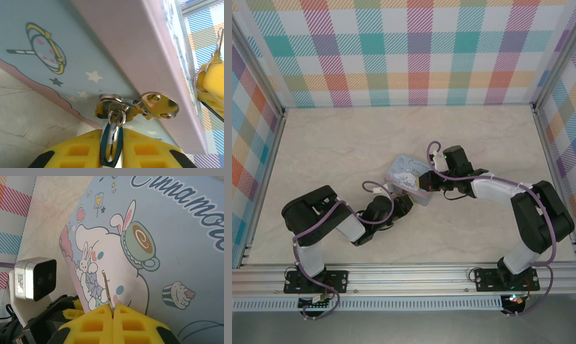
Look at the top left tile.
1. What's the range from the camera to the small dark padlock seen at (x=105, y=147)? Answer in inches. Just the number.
2.6
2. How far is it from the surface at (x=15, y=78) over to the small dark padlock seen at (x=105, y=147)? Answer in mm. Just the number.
58
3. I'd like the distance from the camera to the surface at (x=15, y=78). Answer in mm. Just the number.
72
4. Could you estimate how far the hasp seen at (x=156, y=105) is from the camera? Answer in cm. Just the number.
5.9
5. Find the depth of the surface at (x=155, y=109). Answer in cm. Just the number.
6.2
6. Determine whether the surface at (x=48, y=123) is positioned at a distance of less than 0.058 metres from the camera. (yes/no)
no
